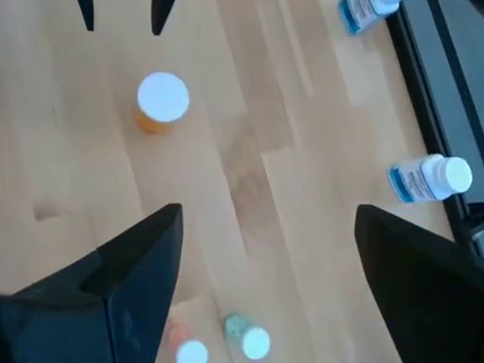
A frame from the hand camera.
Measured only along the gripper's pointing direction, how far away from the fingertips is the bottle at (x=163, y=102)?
Around 221mm forward.
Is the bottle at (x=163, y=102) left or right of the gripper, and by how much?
Looks like 73mm to the left.
